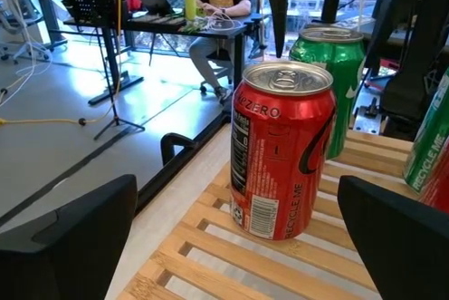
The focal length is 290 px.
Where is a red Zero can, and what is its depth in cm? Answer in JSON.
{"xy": [284, 101], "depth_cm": 17.4}
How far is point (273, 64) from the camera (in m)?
0.20
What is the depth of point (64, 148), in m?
2.24
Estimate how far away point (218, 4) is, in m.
2.32
